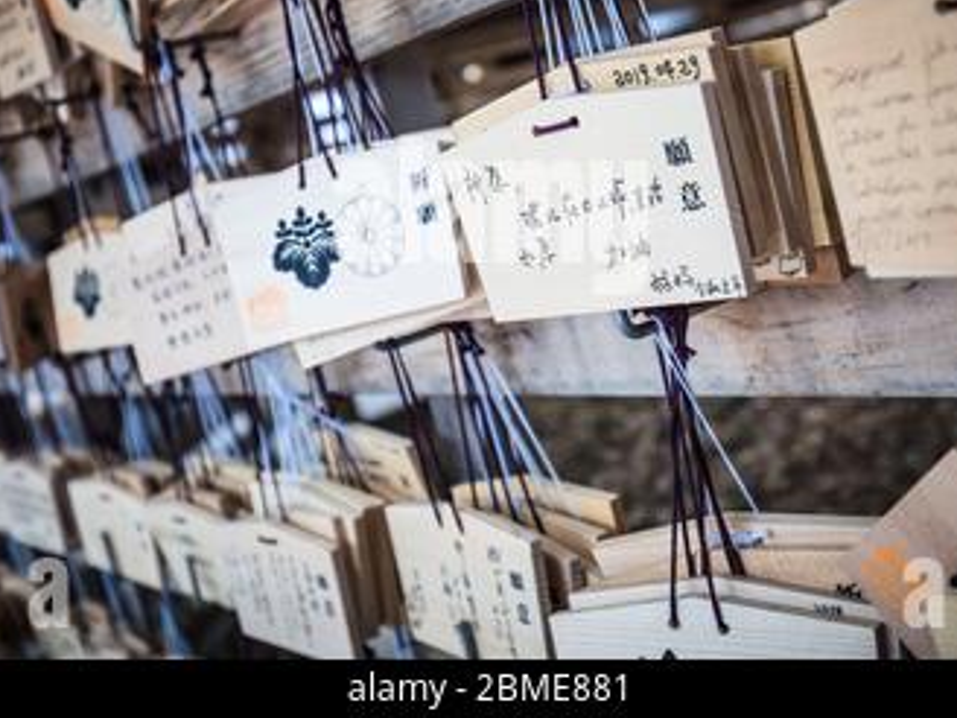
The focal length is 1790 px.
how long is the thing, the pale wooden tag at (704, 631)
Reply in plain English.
The estimate for the length of the pale wooden tag at (704, 631) is 4.9 inches.
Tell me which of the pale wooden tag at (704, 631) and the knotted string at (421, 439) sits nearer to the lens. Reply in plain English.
From the camera's viewpoint, the closer of the pale wooden tag at (704, 631) and the knotted string at (421, 439) is the pale wooden tag.
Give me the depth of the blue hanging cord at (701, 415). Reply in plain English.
The blue hanging cord at (701, 415) lies at roughly 28.2 inches from the camera.
